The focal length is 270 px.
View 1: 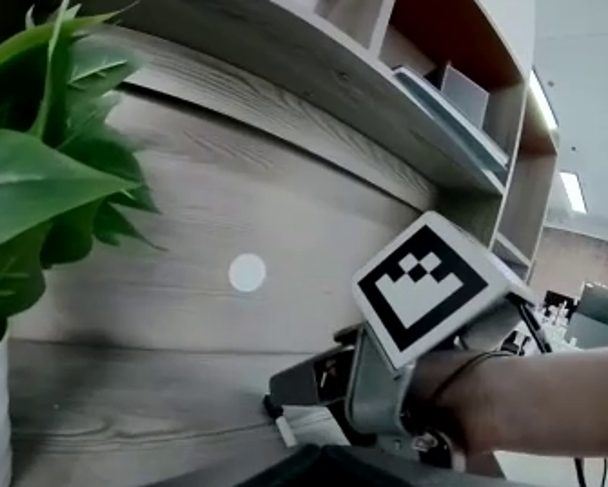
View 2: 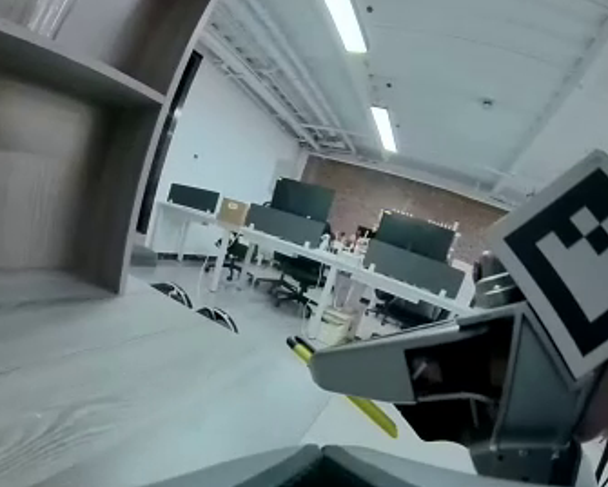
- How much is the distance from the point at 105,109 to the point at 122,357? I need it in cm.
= 38
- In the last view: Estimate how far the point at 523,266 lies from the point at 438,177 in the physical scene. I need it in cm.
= 504
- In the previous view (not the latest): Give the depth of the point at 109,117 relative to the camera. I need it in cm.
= 25
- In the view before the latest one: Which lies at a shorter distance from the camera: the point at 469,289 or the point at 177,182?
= point at 469,289
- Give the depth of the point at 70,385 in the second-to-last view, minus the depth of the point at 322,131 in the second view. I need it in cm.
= -454
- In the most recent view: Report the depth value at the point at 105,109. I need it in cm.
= 37
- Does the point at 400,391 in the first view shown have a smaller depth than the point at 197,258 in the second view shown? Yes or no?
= Yes
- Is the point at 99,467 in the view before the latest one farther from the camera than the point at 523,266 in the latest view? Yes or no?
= Yes
